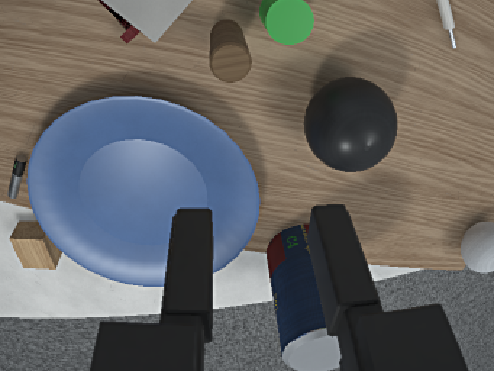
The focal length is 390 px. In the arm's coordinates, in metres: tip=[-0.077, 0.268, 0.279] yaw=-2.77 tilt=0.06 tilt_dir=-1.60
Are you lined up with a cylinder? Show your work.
Cylinder: at (229, 52)
Where the gripper would land: (232, 52)
Error right in the picture ≈ -0.004 m
Error up in the picture ≈ 0.019 m
Picture right, in the arm's axes = (cos(yaw), sin(yaw)) = (cos(-2.77), sin(-2.77)) = (-0.932, -0.363)
Picture up, in the arm's axes = (-sin(yaw), cos(yaw)) = (0.363, -0.932)
Move = error right * picture right + error up * picture up = -0.004 * (-0.932, -0.363) + 0.019 * (0.363, -0.932) = (0.011, -0.016) m
New position = tip + move = (-0.077, 0.268) + (0.011, -0.016) = (-0.066, 0.252) m
Length of the move = sqrt(0.011^2 + (-0.016)^2) = 0.019 m
Lined up (within 0.02 m)? 0.019 < 0.02, so yes
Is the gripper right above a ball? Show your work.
Ball: at (351, 123)
Where the gripper would land: (232, 52)
Error right in the picture ≈ 0.070 m
Error up in the picture ≈ -0.026 m
Picture right, in the arm's axes = (cos(yaw), sin(yaw)) = (cos(-2.77), sin(-2.77)) = (-0.932, -0.363)
Picture up, in the arm's axes = (-sin(yaw), cos(yaw)) = (0.363, -0.932)
Move = error right * picture right + error up * picture up = 0.070 * (-0.932, -0.363) + (-0.026) * (0.363, -0.932) = (-0.075, -0.001) m
New position = tip + move = (-0.077, 0.268) + (-0.075, -0.001) = (-0.152, 0.267) m
Length of the move = sqrt((-0.075)^2 + (-0.001)^2) = 0.075 m
Lined up (within 0.02 m)? 0.075 >= 0.02, so no
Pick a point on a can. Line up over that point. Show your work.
Can: at (299, 303)
Where the gripper would land: (232, 52)
Error right in the picture ≈ 0.046 m
Error up in the picture ≈ -0.161 m
Picture right, in the arm's axes = (cos(yaw), sin(yaw)) = (cos(-2.77), sin(-2.77)) = (-0.932, -0.363)
Picture up, in the arm's axes = (-sin(yaw), cos(yaw)) = (0.363, -0.932)
Move = error right * picture right + error up * picture up = 0.046 * (-0.932, -0.363) + (-0.161) * (0.363, -0.932) = (-0.101, 0.133) m
New position = tip + move = (-0.077, 0.268) + (-0.101, 0.133) = (-0.178, 0.401) m
Length of the move = sqrt((-0.101)^2 + 0.133^2) = 0.167 m
Lined up already (within 0.02 m)? 0.167 >= 0.02, so no
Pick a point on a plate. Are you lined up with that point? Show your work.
Plate: at (136, 186)
Where the gripper would land: (232, 52)
Error right in the picture ≈ -0.079 m
Error up in the picture ≈ -0.109 m
Picture right, in the arm's axes = (cos(yaw), sin(yaw)) = (cos(-2.77), sin(-2.77)) = (-0.932, -0.363)
Picture up, in the arm's axes = (-sin(yaw), cos(yaw)) = (0.363, -0.932)
Move = error right * picture right + error up * picture up = -0.079 * (-0.932, -0.363) + (-0.109) * (0.363, -0.932) = (0.034, 0.130) m
New position = tip + move = (-0.077, 0.268) + (0.034, 0.130) = (-0.043, 0.398) m
Length of the move = sqrt(0.034^2 + 0.130^2) = 0.134 m
Lined up (within 0.02 m)? 0.134 >= 0.02, so no
